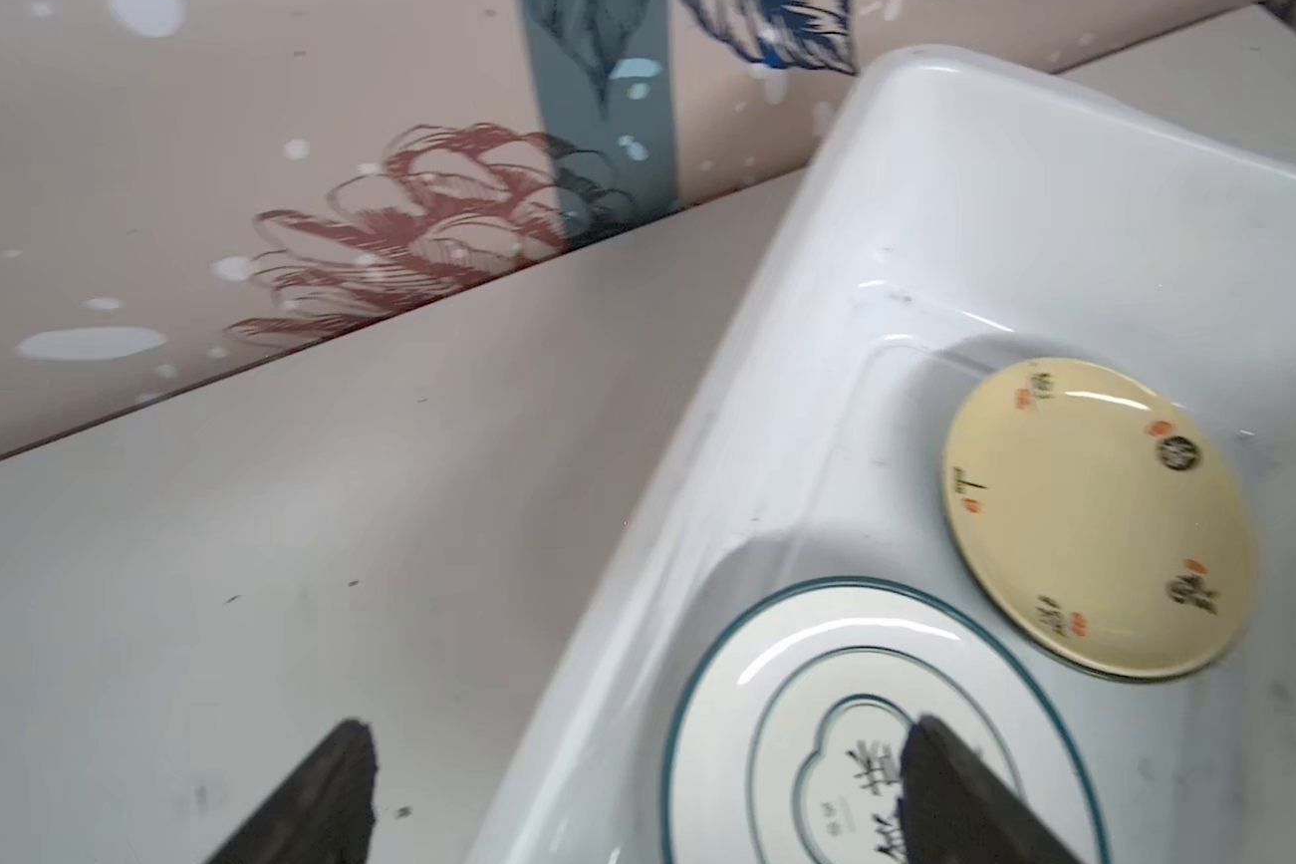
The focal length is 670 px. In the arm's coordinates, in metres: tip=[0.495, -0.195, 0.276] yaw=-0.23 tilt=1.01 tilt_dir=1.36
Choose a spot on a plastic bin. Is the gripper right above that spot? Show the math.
Plastic bin: pixel (1026, 216)
Where the gripper would land: (643, 783)
Offset right in the image ~ 0.208 m
Offset up in the image ~ 0.240 m
Image right, in the arm's axes = (cos(yaw), sin(yaw)) = (cos(-0.23), sin(-0.23)) = (0.974, -0.228)
Image up, in the arm's axes = (-sin(yaw), cos(yaw)) = (0.228, 0.974)
Move = offset right * image right + offset up * image up = 0.208 * (0.974, -0.228) + 0.240 * (0.228, 0.974) = (0.257, 0.186) m
Target = tip + move = (0.495, -0.195) + (0.257, 0.186) = (0.752, -0.009) m
Length of the move = sqrt(0.257**2 + 0.186**2) = 0.317 m
Lined up (within 0.02 m)? 0.317 >= 0.02, so no
